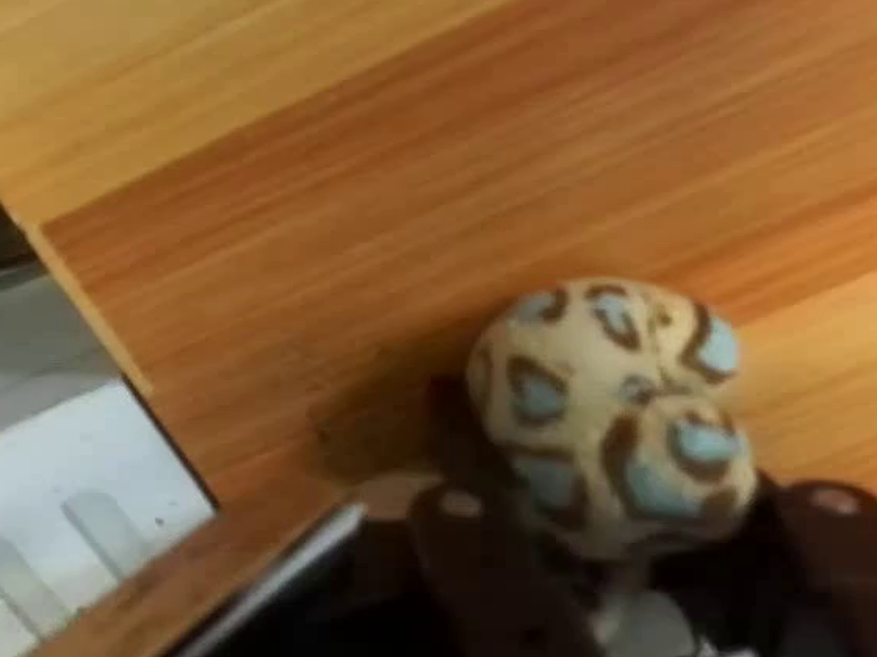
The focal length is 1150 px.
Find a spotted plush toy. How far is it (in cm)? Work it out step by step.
Pixel: (600, 366)
Endpoints: (489, 437), (718, 404)
Apparent size = sqrt((718 - 489)**2 + (437 - 404)**2) = 231 px
Physical size ~ 2.7 cm
Distance from the camera = focal length * physical size / apparent size = 1150 * 2.7 / 231 = 13.4 cm
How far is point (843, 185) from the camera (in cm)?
15.1
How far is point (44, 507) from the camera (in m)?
0.18
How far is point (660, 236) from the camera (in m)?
0.15
